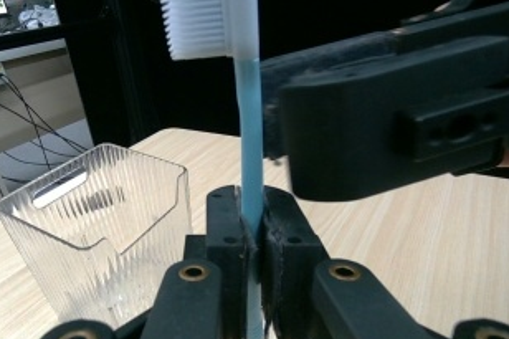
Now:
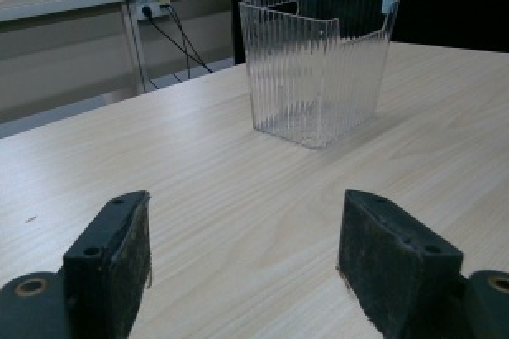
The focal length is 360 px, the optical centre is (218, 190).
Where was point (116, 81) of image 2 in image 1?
out of view
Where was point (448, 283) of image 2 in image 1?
on the gripper
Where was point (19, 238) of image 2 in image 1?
out of view
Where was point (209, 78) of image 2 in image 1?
[24, 214]
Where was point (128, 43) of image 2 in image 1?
out of view
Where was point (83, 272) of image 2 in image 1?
on the gripper
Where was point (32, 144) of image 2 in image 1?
out of view
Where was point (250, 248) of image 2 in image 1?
out of view
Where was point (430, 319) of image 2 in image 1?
on the gripper
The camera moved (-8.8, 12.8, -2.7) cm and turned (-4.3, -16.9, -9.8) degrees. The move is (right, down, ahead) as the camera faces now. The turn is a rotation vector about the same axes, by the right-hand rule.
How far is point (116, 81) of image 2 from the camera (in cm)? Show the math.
In image 1: out of view, so can't triangulate
Depth ≈ 146.9 cm
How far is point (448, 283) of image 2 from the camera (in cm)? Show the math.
In image 1: it moves with the camera, so can't triangulate
Depth ≈ 6.7 cm
